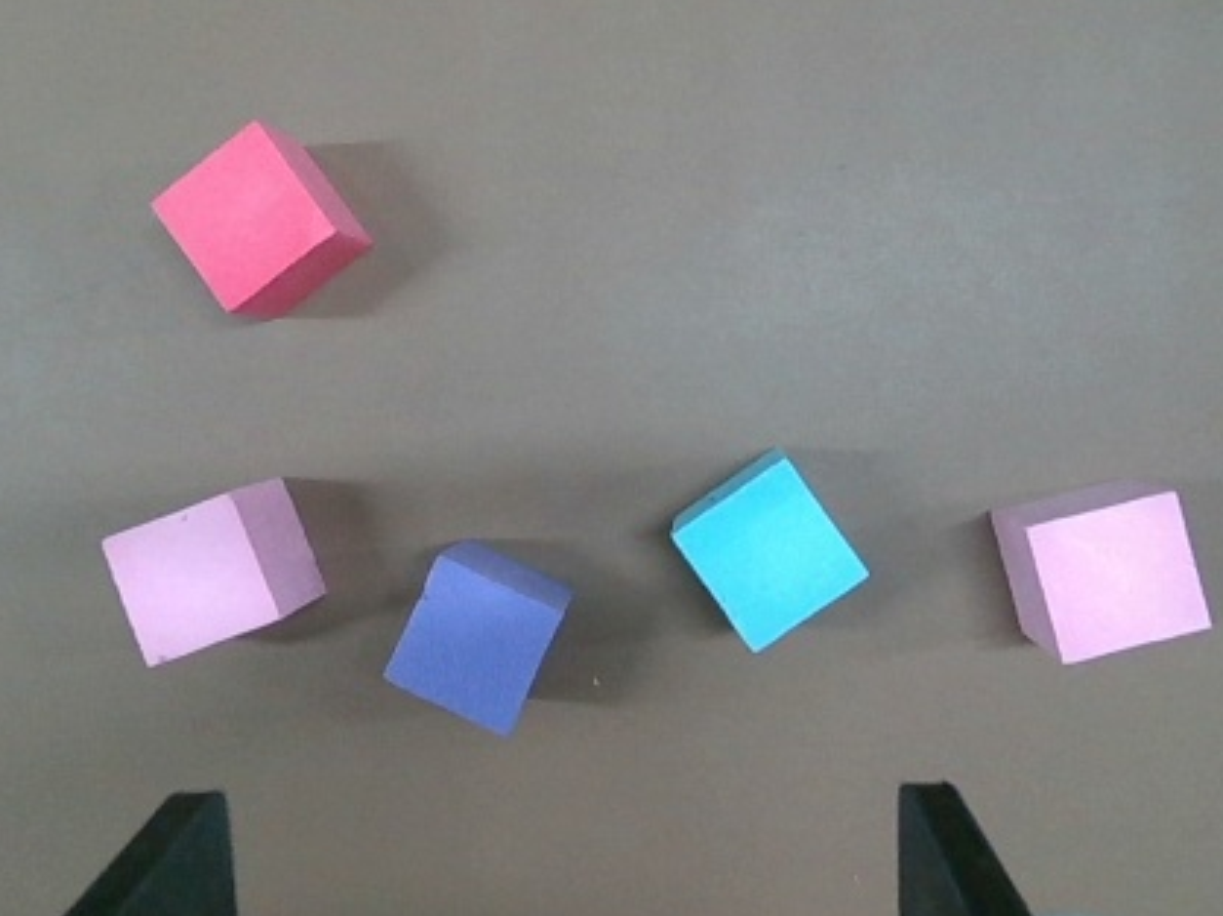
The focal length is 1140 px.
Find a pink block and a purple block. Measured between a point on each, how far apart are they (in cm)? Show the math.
Pink block: pixel (256, 215), depth: about 47.9 cm
Purple block: pixel (490, 616), depth: about 47.6 cm
Offset across the image: about 19.6 cm
Depth offset = 47.9 - 47.6 = 0.3 cm
Straight-line distance = sqrt(offset across the image^2 + depth offset^2) = sqrt(19.6^2 + 0.3^2) = 19.6 cm
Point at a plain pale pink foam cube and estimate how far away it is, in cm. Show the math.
Location: (1098, 560)
Edge pixels: (1013, 591), (1189, 547)
Apparent size = sqrt((1189 - 1013)^2 + (591 - 547)^2) = 181 px
Physical size: about 7.3 cm
Depth = focal length * physical size / apparent size = 1140 * 7.3 / 181 = 46.0 cm
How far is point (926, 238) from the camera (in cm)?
52.2
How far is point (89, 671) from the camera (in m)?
0.548
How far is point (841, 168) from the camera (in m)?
0.524
